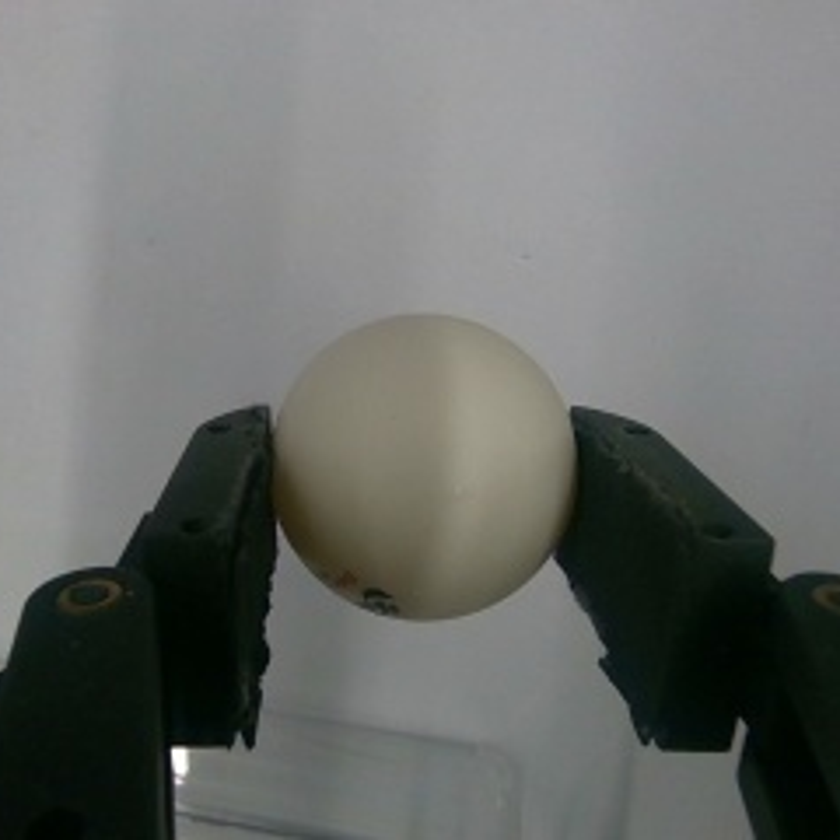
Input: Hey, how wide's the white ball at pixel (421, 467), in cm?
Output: 3.5
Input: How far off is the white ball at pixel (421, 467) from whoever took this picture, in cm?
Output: 7.7
